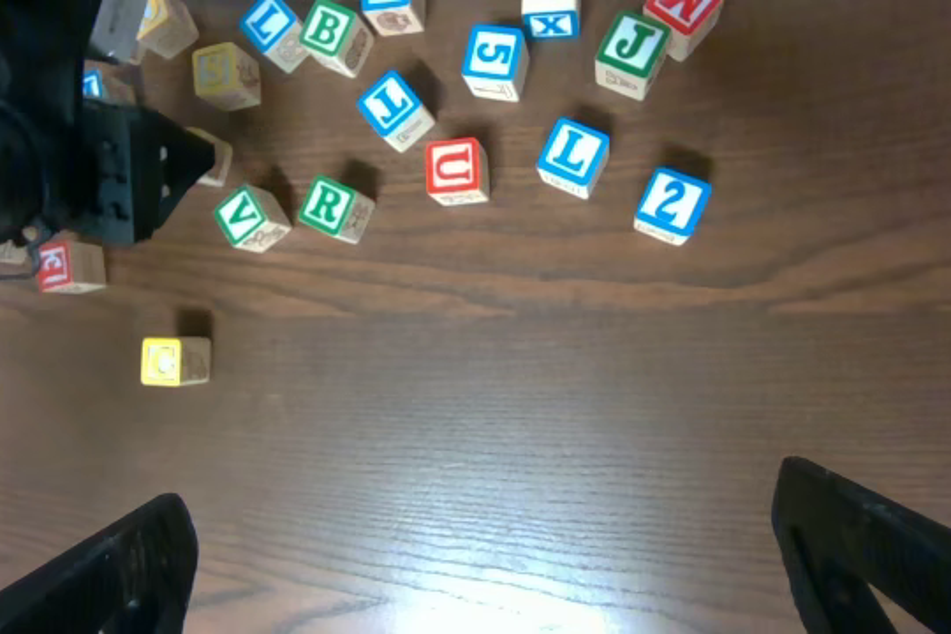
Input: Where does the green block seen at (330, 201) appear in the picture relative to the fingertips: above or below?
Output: above
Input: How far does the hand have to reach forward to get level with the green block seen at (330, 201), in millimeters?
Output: 264 mm
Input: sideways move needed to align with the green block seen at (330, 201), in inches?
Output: left 3 in
